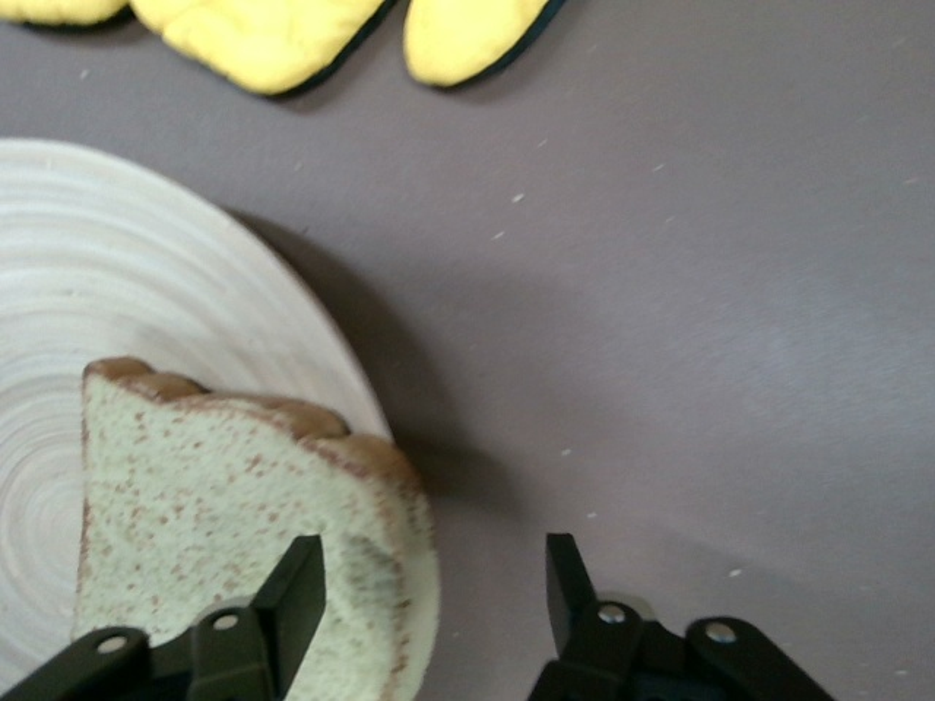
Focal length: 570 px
The Euclidean distance from the gripper fingertips to the bread near x=206, y=481 is 82 millimeters.
The Euclidean distance from the gripper fingertips to the plate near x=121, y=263 is 153 millimeters.
